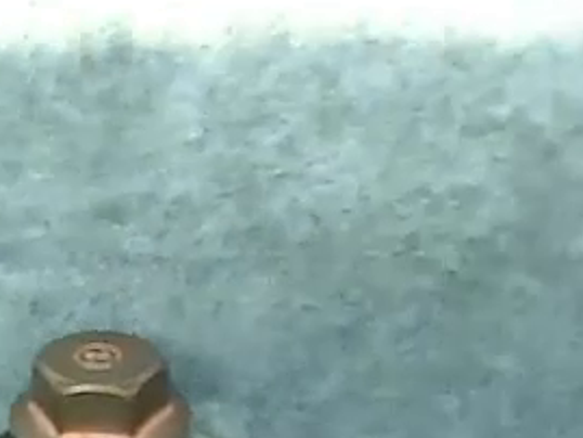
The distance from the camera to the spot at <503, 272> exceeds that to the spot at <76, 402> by 26 millimeters.
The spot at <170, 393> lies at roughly 117 millimeters from the camera.
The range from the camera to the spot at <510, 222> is 134 millimeters.
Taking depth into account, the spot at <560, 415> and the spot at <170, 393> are 59 millimeters apart.
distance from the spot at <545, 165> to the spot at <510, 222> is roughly 8 millimeters
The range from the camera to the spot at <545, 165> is 132 millimeters.
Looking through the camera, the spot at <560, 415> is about 144 millimeters away.
